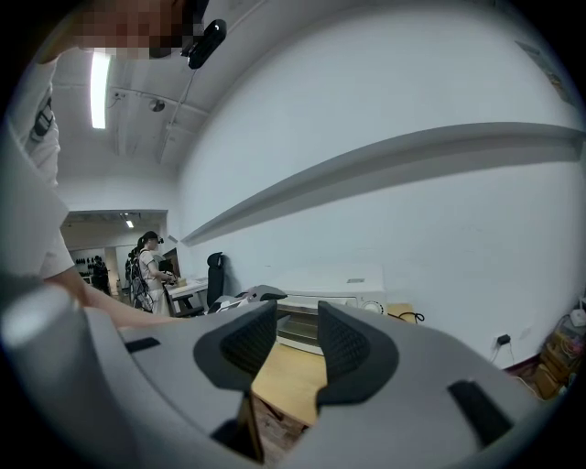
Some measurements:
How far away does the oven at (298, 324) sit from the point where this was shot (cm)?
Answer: I'd estimate 43.4 cm.
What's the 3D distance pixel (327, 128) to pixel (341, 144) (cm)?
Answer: Straight line: 12.7 cm.
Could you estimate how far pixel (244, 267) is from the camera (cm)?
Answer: Pixel (244, 267) sits about 125.8 cm away.
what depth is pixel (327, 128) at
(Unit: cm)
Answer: 57.3 cm or so.
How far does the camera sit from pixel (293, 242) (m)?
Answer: Its depth is about 0.909 m.
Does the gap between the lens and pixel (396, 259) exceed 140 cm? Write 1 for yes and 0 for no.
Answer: 0
